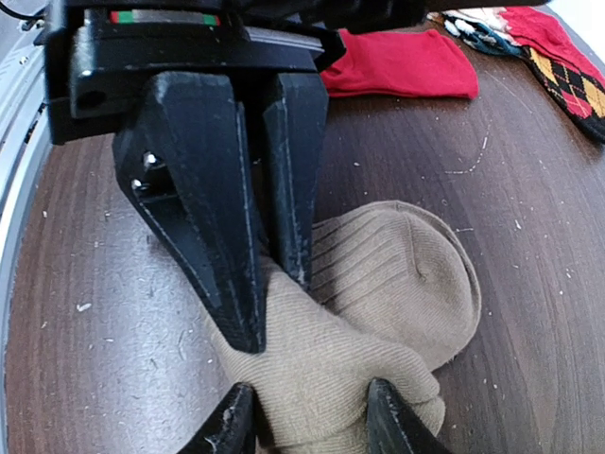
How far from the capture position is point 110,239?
0.450 ft

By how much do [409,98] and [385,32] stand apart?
0.07 metres

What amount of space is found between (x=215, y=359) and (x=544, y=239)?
0.621 ft

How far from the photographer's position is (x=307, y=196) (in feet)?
0.31

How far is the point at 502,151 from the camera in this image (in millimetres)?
186

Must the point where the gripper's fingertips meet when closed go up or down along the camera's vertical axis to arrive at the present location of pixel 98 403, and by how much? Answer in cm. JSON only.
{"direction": "down", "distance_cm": 2.1}

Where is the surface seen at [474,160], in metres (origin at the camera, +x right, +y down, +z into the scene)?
(0.103, -0.040, 0.178)

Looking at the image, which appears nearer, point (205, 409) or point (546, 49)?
point (205, 409)

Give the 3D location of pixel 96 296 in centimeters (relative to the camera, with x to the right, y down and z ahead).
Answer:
(-9.7, 3.3, 12.4)

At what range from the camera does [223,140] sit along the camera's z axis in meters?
0.07

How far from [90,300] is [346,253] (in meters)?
0.12

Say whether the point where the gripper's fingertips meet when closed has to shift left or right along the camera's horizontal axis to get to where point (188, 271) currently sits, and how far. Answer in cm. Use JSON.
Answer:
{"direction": "left", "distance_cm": 3.8}

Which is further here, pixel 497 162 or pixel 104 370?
pixel 497 162

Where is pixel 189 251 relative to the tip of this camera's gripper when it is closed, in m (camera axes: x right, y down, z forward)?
(-0.039, -0.046, 0.005)

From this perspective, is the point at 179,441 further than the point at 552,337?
No

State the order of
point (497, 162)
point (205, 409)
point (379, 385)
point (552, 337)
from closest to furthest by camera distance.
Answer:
point (379, 385) → point (205, 409) → point (552, 337) → point (497, 162)

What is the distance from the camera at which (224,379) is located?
0.378ft

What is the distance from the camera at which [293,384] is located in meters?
0.08

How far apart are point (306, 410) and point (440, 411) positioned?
0.05 metres

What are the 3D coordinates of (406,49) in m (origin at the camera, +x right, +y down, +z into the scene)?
(0.075, -0.133, 0.213)

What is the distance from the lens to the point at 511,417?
11.2cm

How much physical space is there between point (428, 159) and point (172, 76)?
0.493 feet

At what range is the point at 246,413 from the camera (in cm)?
7.9

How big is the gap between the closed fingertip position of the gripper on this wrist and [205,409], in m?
0.05

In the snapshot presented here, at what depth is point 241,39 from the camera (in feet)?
0.25

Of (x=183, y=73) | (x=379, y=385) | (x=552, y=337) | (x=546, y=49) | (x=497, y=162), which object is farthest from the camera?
(x=546, y=49)
